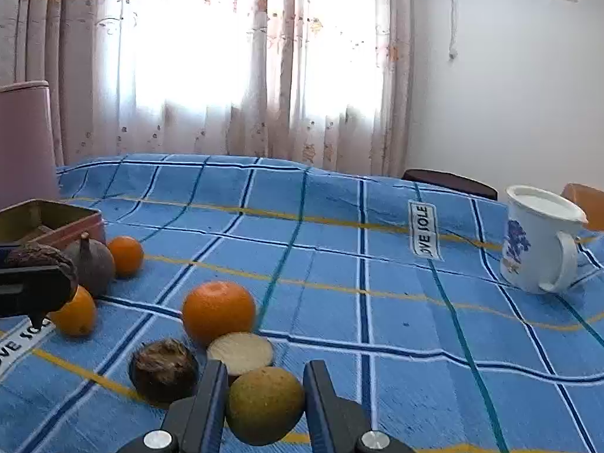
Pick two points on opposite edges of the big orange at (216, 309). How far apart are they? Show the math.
Real size ~ 4.6 cm
Edges: (182, 321), (252, 298)
Size in pixels = sqrt((252 - 182)**2 + (321 - 298)**2) = 74 px
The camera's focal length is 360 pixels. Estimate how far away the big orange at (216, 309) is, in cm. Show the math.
Depth = focal length * real size / size in pixels = 360 * 4.6 / 74 = 22.4 cm
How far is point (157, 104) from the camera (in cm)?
119.0
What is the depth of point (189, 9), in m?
1.078
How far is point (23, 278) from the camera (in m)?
0.118
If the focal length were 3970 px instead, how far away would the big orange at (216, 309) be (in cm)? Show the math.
Depth = focal length * real size / size in pixels = 3970 * 4.6 / 74 = 246.8 cm
